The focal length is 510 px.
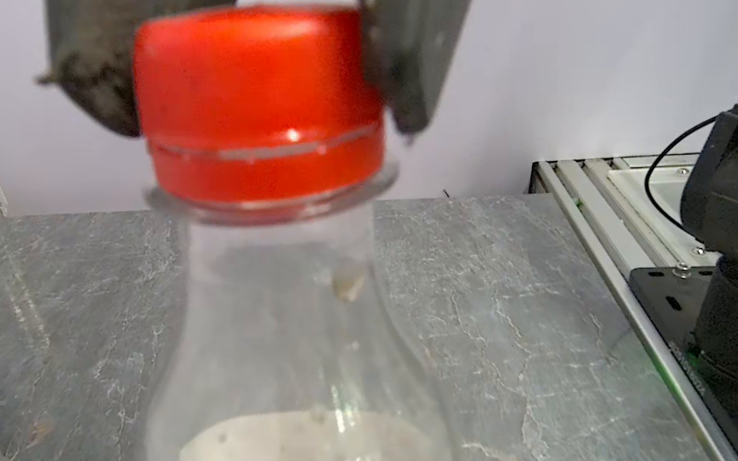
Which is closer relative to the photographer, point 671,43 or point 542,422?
point 542,422

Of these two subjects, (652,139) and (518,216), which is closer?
(518,216)

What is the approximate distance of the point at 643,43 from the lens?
58.1 cm

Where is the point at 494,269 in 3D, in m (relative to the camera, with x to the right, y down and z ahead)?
(0.101, 0.031, 0.452)

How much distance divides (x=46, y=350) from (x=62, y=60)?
39.0 cm

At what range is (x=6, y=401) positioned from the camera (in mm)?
330

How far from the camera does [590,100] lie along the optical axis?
0.60 meters

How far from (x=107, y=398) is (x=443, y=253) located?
0.30 metres

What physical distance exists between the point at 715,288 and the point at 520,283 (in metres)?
0.13

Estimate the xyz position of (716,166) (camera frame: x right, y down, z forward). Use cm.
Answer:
(17.2, -3.0, 29.0)

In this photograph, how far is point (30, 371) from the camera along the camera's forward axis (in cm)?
35.5

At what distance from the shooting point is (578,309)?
1.328 feet

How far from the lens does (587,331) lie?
1.264 ft

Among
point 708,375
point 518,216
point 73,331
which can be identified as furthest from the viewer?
point 518,216

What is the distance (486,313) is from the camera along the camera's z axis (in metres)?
0.40

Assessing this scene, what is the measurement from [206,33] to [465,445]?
29.1cm

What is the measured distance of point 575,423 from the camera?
1.039ft
